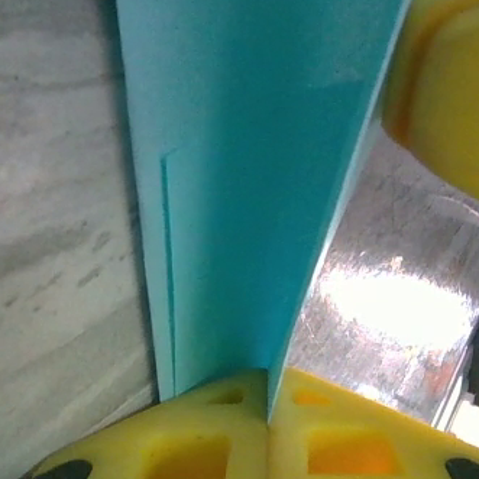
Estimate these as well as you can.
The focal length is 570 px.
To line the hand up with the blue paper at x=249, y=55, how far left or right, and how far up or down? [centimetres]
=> Needs 0.2cm to the left and 5.9cm up to point at the blue paper at x=249, y=55.
